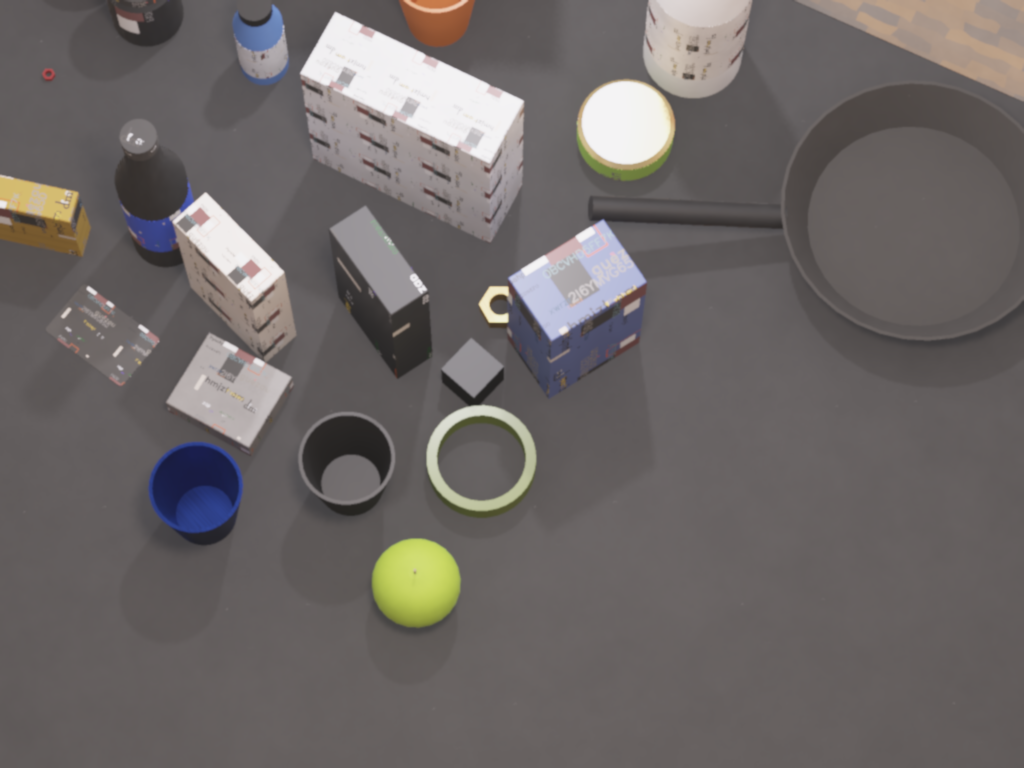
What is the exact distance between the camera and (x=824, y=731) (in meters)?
2.652

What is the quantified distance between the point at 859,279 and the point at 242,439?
55.4 cm

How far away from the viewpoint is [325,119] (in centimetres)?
269.5

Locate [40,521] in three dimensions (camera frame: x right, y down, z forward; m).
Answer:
(-0.401, 0.117, 2.704)

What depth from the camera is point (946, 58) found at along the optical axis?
3516 mm

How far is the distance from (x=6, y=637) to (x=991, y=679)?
829 mm

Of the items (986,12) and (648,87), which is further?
(986,12)

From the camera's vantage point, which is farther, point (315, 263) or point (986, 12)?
point (986, 12)

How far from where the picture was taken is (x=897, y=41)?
3522 mm

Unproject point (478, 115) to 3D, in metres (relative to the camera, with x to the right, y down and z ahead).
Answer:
(-0.028, -0.221, 2.610)

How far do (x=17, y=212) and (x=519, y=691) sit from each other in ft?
1.931

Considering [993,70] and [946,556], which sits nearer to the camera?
[946,556]

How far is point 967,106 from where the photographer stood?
2785 mm

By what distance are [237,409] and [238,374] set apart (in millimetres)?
31

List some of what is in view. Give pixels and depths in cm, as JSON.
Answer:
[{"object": "pan", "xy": [891, 210], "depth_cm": 278.8}]

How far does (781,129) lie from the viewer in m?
2.815

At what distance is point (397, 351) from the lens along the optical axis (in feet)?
8.773

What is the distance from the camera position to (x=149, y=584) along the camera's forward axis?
8.819 ft
